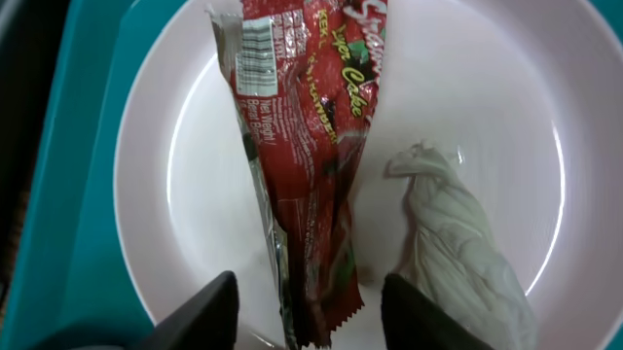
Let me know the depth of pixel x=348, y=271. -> Roughly 10.7 centimetres
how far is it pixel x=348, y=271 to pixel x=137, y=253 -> Roughly 8.4 centimetres
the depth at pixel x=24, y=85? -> Roughly 14.9 centimetres
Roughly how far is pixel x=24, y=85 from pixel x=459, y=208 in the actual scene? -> Roughly 19.9 centimetres
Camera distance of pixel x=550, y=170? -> Roughly 11.3 centimetres
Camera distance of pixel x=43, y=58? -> Roughly 15.3 centimetres
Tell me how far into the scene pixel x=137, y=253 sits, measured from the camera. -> Roughly 12.6 centimetres
